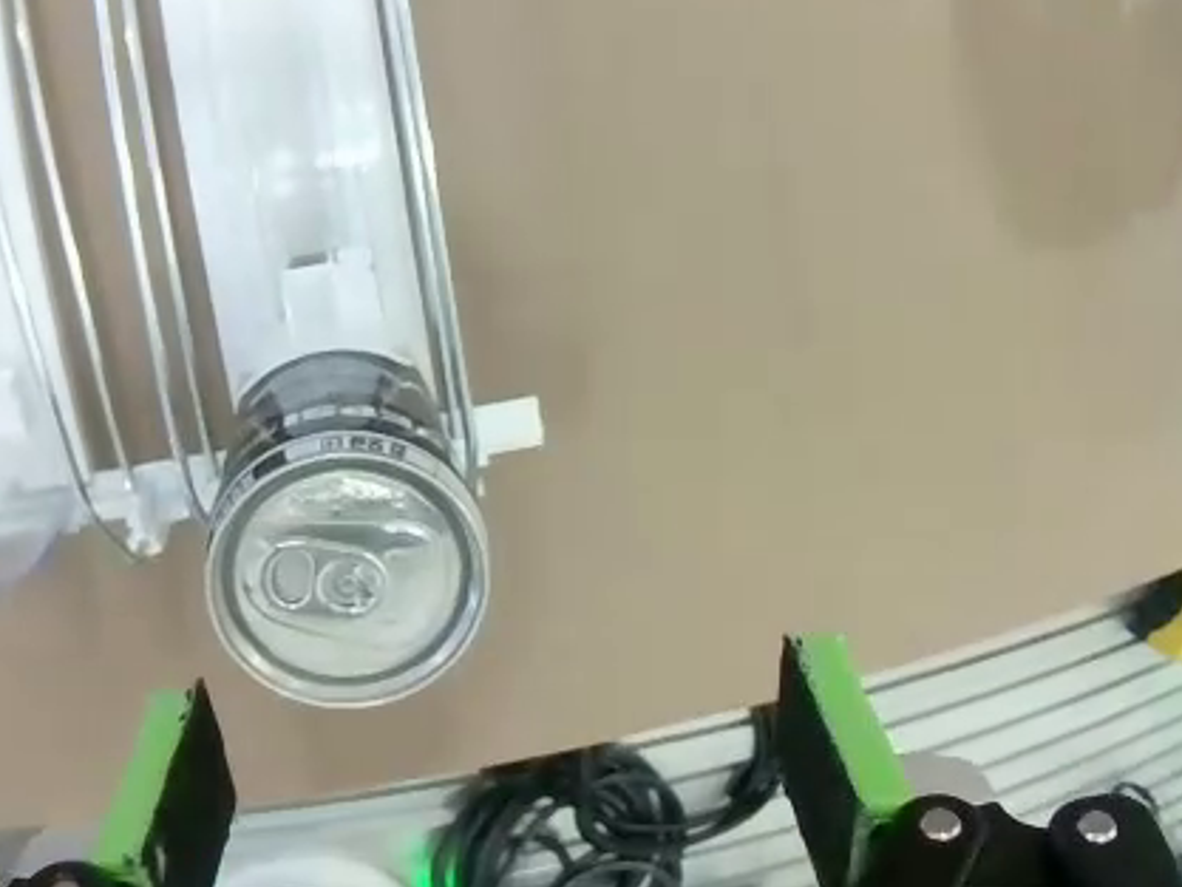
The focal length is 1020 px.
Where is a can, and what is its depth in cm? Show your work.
Location: (347, 559)
Edges: (214, 529), (483, 529)
Apparent size = 483 - 214 = 269 px
True size ≈ 5.1 cm
Distance from the camera = focal length × true size / apparent size = 1020 × 5.1 / 269 = 19.3 cm
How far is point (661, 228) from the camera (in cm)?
33.6
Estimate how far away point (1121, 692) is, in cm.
60.8
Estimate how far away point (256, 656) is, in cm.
19.5
